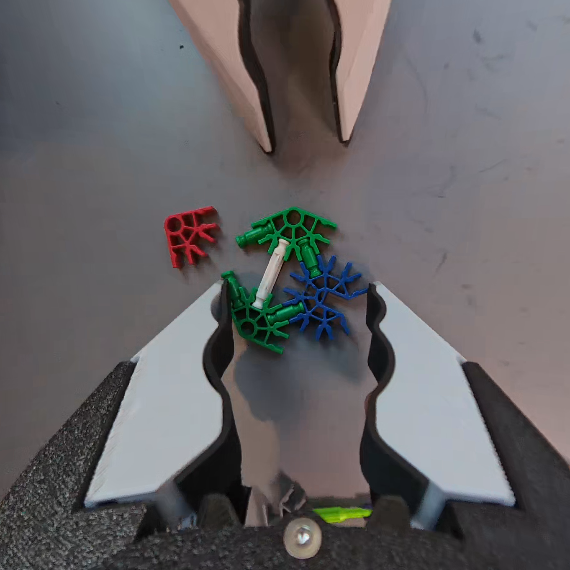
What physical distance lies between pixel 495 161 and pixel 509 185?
12 mm

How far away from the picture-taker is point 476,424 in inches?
2.74

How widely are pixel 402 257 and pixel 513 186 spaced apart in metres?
0.055

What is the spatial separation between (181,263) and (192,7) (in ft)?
0.302

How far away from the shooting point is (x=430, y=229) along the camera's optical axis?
0.151 metres

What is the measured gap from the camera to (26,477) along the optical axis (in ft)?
0.210

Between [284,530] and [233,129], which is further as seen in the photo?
[233,129]

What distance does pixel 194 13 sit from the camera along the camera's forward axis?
0.390 ft

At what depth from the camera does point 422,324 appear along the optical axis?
10.5 centimetres

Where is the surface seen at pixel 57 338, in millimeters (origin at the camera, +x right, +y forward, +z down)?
(-112, 172, 29)

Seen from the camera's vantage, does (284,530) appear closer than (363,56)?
Yes

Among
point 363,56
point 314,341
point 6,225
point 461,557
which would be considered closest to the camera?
point 461,557

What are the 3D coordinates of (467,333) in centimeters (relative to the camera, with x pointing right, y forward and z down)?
(8.3, 14.6, 2.3)

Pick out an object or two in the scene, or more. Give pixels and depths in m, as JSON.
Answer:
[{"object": "scuffed grey table", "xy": [509, 137], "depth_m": 0.148}]

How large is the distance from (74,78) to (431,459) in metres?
0.212

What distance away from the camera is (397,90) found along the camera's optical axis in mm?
155

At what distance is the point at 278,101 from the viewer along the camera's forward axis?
16.2 cm

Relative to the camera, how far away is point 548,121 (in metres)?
0.146
